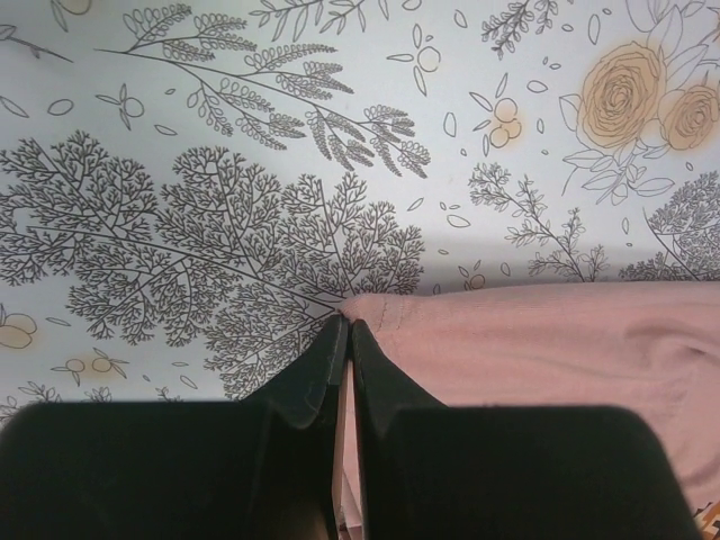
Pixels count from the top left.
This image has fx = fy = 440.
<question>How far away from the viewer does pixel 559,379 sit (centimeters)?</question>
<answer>22.5 centimeters</answer>
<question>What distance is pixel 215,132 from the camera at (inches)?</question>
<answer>5.6 inches</answer>
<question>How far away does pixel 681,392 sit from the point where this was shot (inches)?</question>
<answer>10.3 inches</answer>
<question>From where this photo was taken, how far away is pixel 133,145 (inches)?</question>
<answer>5.4 inches</answer>
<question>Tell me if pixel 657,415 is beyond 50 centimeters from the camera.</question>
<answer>No</answer>
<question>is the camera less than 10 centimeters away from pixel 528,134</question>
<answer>No</answer>
